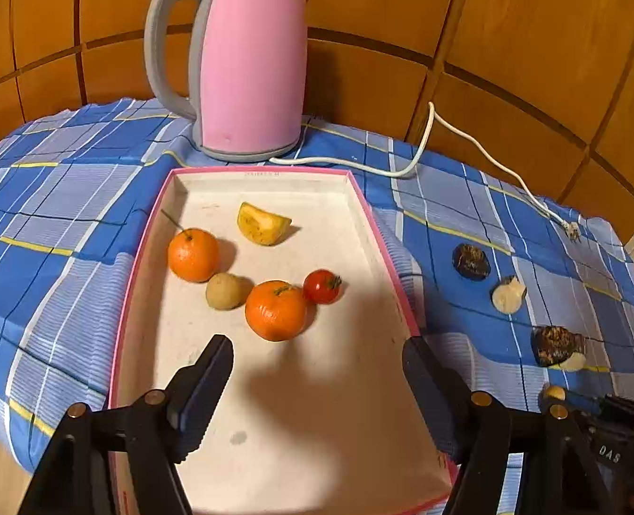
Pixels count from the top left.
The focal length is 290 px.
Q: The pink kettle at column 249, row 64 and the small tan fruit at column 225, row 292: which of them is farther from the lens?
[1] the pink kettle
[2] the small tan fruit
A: 1
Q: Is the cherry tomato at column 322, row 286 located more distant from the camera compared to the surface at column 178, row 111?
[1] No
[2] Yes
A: 1
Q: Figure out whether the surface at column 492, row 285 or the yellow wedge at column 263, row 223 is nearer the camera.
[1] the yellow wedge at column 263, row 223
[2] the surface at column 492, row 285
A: 1
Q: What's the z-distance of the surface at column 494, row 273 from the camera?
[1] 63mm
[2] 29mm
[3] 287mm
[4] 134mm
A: 3
